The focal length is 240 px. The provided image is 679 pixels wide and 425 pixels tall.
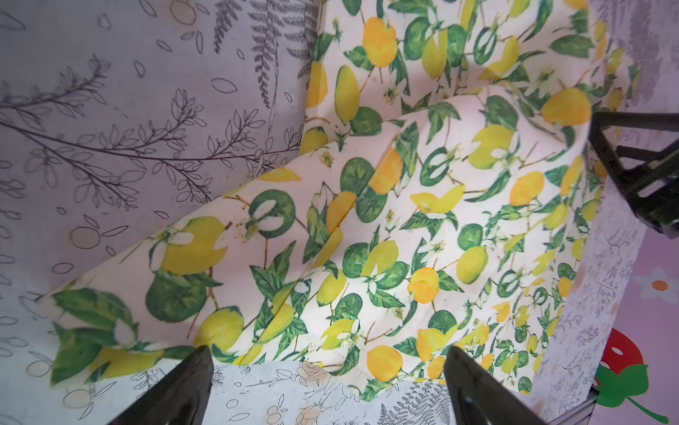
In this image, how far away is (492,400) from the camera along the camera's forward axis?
0.219 ft

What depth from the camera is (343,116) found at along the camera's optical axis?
0.417ft

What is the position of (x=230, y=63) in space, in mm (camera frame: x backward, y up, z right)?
(-103, 63, -44)

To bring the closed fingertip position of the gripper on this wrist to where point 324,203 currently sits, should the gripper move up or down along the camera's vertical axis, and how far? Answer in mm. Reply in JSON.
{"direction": "up", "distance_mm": 57}

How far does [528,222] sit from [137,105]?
21.3 cm

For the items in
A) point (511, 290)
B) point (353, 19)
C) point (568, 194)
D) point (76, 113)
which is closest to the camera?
point (76, 113)

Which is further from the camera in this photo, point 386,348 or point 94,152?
point 386,348

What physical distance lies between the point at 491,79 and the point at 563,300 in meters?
0.27

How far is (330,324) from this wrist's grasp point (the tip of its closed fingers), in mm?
30

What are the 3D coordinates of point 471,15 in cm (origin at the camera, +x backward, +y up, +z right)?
(-14.3, 11.5, 8.5)

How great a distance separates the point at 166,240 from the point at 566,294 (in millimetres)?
394

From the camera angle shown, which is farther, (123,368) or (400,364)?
(400,364)

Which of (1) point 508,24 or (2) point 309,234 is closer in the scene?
(2) point 309,234

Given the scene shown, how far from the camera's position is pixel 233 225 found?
0.315ft

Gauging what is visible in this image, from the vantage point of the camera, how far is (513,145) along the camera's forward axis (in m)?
0.12

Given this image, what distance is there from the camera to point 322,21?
0.11m

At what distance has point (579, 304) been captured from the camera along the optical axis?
35.7 cm

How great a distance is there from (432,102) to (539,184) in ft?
0.25

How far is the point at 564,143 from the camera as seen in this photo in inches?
5.11

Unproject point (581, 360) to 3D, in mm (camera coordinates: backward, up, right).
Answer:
(-414, -229, 439)

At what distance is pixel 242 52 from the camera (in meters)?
0.10

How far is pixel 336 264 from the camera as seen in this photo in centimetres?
11.4

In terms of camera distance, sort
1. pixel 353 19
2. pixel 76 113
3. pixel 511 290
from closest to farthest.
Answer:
pixel 76 113 < pixel 353 19 < pixel 511 290

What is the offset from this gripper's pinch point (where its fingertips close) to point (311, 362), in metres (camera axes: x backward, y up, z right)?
(-0.038, -0.024, -0.011)

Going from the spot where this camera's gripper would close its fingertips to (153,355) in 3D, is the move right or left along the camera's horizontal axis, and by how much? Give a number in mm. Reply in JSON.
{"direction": "left", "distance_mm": 68}

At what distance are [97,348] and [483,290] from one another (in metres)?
0.20

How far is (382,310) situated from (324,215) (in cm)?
6.9
